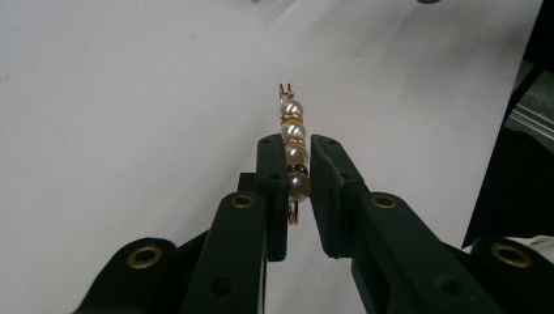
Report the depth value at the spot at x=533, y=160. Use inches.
about 10.6 in
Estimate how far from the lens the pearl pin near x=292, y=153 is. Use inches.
about 3.8 in
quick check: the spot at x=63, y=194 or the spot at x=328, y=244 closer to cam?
the spot at x=328, y=244
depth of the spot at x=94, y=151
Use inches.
about 7.1 in
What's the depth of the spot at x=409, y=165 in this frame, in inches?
about 7.7 in
